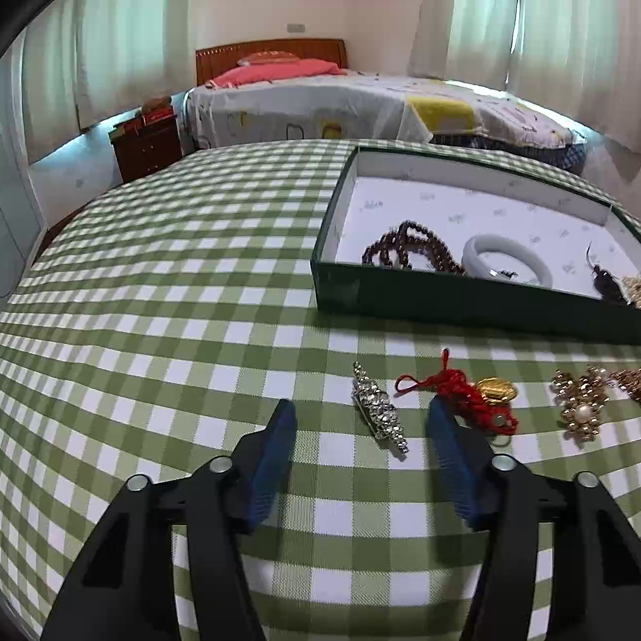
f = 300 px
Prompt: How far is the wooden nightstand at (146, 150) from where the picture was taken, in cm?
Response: 129.6cm

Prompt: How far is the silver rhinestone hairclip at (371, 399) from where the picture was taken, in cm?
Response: 13.1cm

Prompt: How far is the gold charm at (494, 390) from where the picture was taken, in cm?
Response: 13.0cm

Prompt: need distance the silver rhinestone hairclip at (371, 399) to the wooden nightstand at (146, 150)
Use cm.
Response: 215.6cm

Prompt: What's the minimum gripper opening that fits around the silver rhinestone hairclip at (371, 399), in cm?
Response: 1.3cm

